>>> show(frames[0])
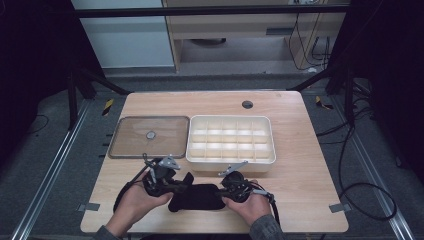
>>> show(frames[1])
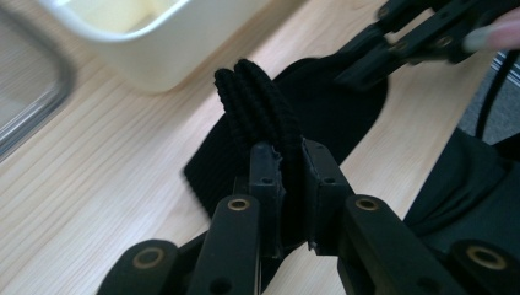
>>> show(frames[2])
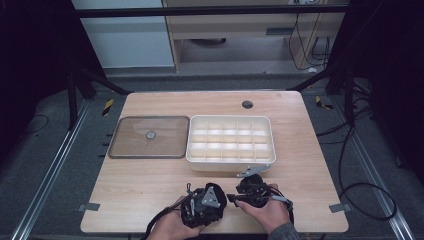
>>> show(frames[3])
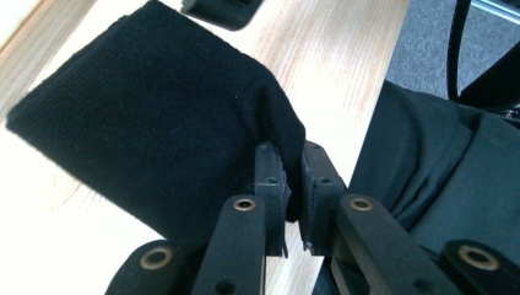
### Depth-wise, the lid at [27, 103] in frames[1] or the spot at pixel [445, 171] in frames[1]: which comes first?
The lid at [27, 103] in frames[1].

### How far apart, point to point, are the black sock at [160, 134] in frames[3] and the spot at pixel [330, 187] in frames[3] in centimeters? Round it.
5 cm.

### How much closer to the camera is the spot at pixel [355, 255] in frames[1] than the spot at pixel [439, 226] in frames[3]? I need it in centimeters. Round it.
12 cm.

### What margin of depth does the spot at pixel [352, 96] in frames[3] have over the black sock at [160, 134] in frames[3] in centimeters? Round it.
7 cm.

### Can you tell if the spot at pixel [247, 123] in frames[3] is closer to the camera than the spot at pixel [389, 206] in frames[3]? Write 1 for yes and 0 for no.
1

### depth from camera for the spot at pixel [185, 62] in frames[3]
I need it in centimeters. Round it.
8 cm.

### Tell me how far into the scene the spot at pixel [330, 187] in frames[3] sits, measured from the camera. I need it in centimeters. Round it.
7 cm.

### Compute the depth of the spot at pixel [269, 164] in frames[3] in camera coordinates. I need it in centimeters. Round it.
8 cm.

